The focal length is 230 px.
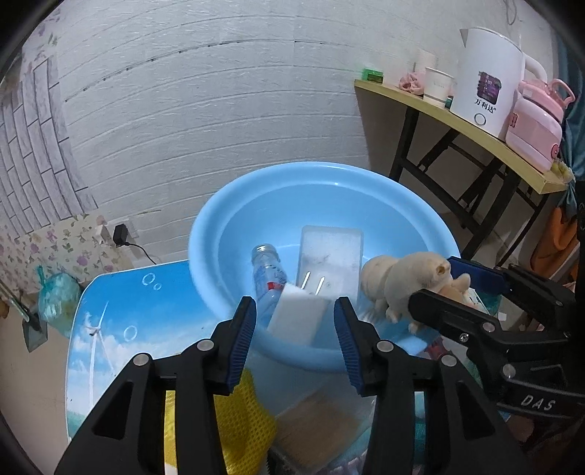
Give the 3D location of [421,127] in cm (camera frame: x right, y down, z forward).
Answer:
(41.2, -37.8, 56.8)

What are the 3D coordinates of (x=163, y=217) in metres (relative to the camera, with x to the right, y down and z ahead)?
(-0.452, -0.095, 0.680)

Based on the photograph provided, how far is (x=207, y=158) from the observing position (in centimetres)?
59.6

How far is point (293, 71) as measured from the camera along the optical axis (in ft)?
1.576

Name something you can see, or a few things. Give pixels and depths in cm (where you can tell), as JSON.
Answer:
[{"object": "blue basin", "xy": [233, 219], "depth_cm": 23.9}, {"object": "side table", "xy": [474, 133]}, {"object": "white kettle", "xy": [486, 80]}, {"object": "clear rectangular box", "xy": [331, 258]}, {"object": "clear bottle", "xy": [268, 276]}, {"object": "white brick wall", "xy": [219, 91], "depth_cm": 46.9}]

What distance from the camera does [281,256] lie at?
28.1 centimetres

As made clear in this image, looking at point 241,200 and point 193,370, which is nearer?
point 193,370

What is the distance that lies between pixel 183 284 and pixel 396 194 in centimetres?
28.9

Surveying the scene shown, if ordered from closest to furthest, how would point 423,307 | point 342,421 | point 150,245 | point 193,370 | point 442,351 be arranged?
point 193,370 → point 423,307 → point 342,421 → point 442,351 → point 150,245

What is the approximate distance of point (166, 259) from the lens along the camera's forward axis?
2.667 feet

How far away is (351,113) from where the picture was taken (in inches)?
24.32

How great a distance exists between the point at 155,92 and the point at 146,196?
0.336m

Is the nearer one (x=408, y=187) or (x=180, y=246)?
(x=180, y=246)

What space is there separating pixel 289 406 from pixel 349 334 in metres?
0.134

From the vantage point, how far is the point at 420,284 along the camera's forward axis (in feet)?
0.361

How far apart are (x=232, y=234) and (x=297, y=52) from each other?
550mm

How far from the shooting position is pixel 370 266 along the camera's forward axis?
7.37 inches

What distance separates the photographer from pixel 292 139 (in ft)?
2.089
